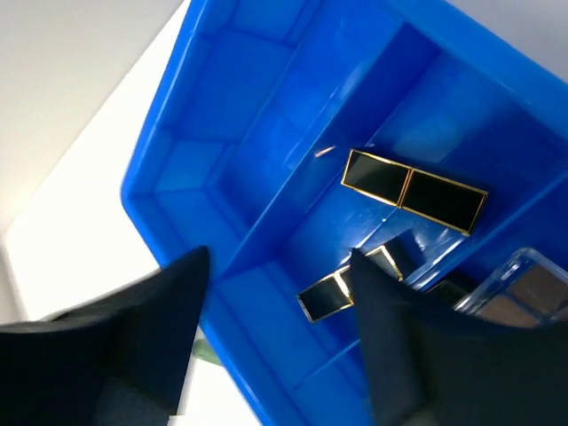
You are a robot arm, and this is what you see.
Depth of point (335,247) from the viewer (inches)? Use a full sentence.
Relative to the camera, point (335,247) sits at a depth of 9.4 inches.

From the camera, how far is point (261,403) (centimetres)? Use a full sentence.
The depth of point (261,403) is 18.4 centimetres.

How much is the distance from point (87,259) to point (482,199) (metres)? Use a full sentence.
The Euclidean distance from point (87,259) to point (482,199) measures 0.486 metres.

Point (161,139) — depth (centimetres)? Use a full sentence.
From the viewpoint of this photo, point (161,139) is 21.7 centimetres away.

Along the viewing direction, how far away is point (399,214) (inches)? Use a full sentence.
Looking through the camera, point (399,214) is about 8.2 inches away.

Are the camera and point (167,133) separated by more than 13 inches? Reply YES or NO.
NO.

